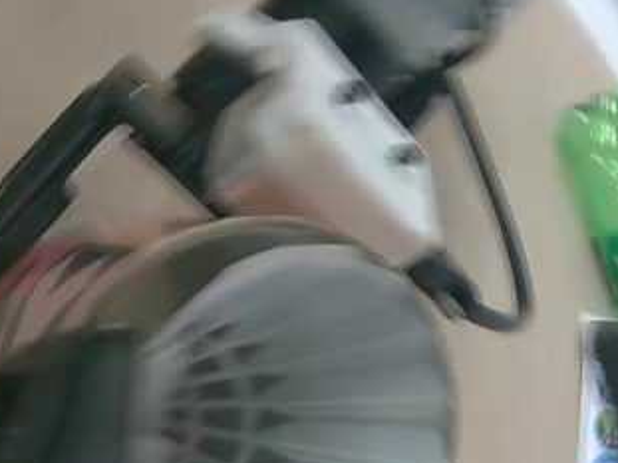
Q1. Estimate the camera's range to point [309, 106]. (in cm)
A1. ~15 centimetres

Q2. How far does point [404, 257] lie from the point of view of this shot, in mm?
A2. ~159 millimetres

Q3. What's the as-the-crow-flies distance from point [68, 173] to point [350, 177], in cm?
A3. ~8 centimetres

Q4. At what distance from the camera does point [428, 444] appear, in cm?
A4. ~13 centimetres

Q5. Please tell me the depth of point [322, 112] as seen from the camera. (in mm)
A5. ~152 millimetres

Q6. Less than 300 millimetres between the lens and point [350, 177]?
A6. yes

